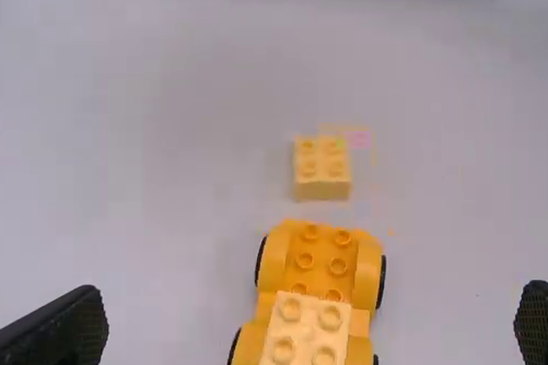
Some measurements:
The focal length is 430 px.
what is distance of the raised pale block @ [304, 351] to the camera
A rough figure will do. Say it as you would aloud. six inches
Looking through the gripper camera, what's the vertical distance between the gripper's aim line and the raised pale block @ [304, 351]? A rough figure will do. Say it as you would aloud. down by three inches
